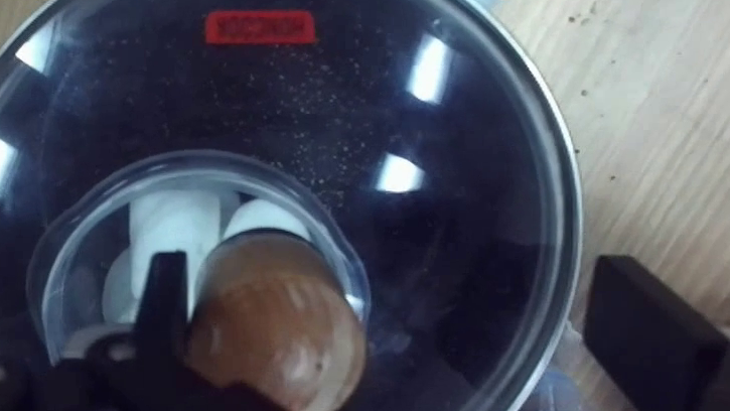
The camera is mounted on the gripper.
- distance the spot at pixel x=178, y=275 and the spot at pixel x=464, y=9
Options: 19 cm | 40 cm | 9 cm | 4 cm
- 9 cm
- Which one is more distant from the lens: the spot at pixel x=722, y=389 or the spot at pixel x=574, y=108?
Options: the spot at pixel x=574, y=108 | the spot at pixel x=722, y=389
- the spot at pixel x=574, y=108
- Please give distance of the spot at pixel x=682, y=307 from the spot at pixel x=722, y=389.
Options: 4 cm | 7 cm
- 4 cm
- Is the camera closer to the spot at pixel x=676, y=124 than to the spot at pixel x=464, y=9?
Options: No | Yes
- No
